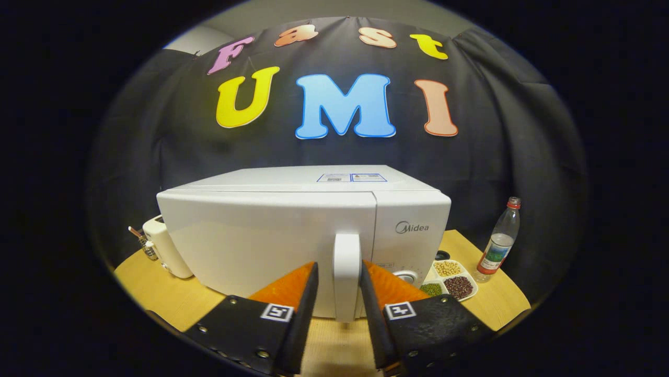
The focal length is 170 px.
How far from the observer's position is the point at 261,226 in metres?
0.136

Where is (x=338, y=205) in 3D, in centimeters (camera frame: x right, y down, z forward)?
(-0.1, 0.8, 12.6)

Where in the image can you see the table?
(157,283)

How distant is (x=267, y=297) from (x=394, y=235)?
0.108 metres

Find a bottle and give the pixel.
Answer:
(500,242)

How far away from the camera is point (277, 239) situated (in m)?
0.139

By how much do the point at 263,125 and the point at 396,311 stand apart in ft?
2.241

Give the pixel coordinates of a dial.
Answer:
(406,277)

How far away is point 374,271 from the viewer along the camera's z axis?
0.382 ft

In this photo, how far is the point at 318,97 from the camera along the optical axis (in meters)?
0.517

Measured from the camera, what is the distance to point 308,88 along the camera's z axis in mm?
507

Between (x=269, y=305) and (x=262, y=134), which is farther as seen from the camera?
(x=262, y=134)

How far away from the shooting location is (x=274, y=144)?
1.864 feet

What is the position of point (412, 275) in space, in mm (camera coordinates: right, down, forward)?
(72, 91, 142)

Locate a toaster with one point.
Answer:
(161,246)

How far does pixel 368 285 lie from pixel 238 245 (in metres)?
0.132

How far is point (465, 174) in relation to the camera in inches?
21.16

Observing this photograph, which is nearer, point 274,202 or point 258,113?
point 274,202

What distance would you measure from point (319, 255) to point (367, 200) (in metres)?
0.070

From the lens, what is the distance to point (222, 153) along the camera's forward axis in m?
0.568

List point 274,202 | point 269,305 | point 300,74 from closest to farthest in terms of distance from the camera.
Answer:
point 269,305
point 274,202
point 300,74
